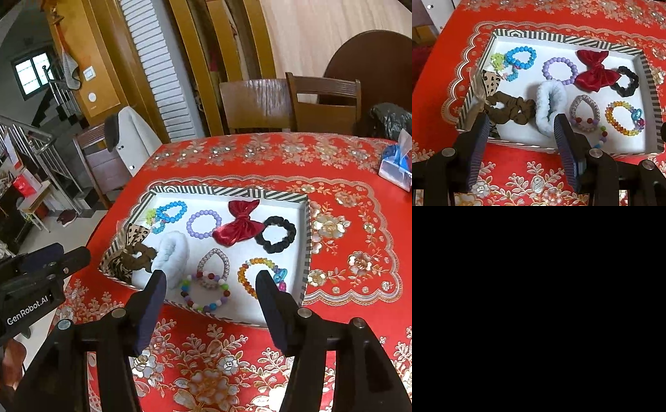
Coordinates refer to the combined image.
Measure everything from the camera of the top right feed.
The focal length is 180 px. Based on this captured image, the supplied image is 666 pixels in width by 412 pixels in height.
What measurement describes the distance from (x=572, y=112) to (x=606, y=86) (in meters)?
0.09

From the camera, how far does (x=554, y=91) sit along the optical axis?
0.900 ft

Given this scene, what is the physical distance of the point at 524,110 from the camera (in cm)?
28.1

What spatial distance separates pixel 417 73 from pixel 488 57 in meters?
0.59

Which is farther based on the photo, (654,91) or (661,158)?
(654,91)

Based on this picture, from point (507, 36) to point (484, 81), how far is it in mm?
132

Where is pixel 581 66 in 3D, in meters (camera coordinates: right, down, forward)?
(0.086, -0.072, 0.356)

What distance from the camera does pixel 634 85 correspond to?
0.33 metres

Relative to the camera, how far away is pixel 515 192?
0.791ft

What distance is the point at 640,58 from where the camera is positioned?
1.159 feet

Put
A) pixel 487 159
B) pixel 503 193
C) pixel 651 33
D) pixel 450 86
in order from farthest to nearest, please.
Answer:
1. pixel 651 33
2. pixel 450 86
3. pixel 487 159
4. pixel 503 193

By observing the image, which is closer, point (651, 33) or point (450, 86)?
point (450, 86)

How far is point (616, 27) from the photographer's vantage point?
0.44 meters

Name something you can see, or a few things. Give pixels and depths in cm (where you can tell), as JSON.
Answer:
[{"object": "counter", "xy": [582, 11], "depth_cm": 46.3}, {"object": "brown scrunchie", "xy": [508, 109], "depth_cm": 28.3}, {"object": "black scrunchie", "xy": [627, 81], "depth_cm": 34.5}, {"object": "amber bead bracelet", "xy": [624, 118]}, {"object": "purple bead bracelet", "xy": [559, 71]}, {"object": "fluffy white scrunchie", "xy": [550, 107], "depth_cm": 27.1}]

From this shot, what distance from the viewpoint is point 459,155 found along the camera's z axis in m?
0.08

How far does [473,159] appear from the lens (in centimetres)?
8.1

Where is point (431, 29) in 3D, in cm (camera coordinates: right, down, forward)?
(-64.0, -42.2, 89.3)

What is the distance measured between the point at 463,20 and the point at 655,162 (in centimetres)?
54.6
